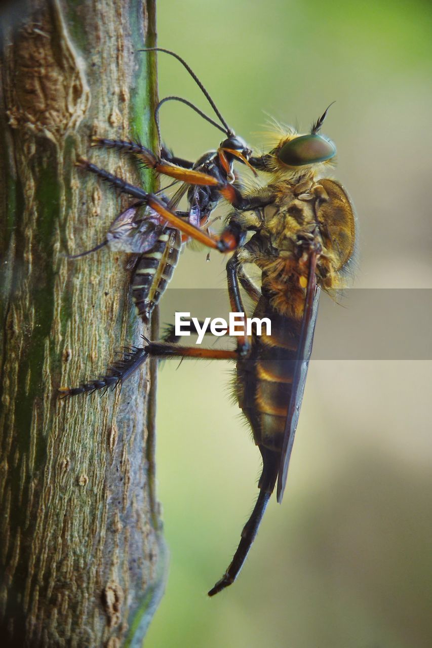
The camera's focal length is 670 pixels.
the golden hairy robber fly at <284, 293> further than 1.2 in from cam Yes.
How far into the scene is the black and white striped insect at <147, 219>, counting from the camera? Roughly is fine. 3 cm.
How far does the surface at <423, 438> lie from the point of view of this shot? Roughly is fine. 5 cm.
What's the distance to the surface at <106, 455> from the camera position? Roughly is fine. 3 cm.
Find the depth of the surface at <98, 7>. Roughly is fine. 3 cm.
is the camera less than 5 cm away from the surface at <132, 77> Yes.
